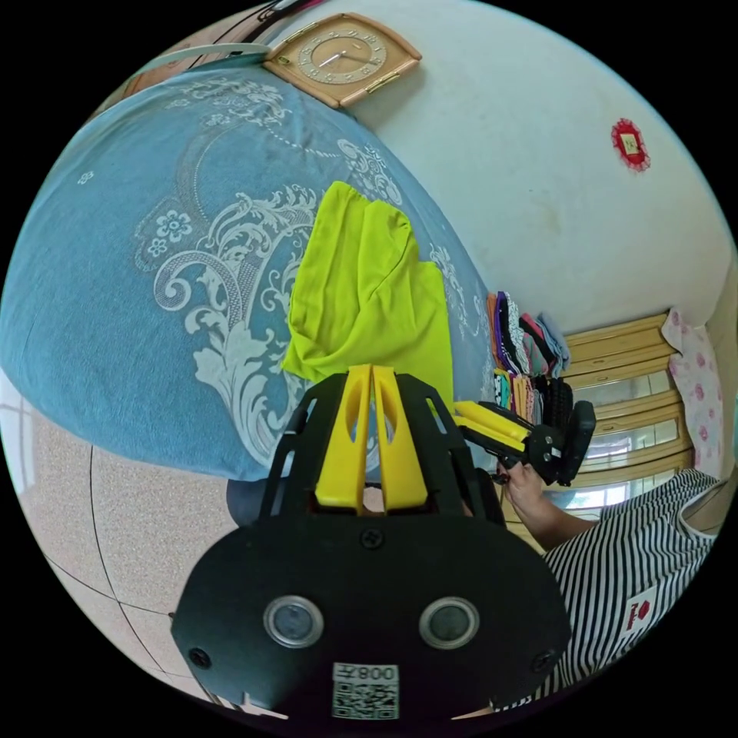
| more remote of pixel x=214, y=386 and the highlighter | not in the image |
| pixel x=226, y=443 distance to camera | 8.2 inches |
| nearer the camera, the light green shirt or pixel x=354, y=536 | pixel x=354, y=536 |
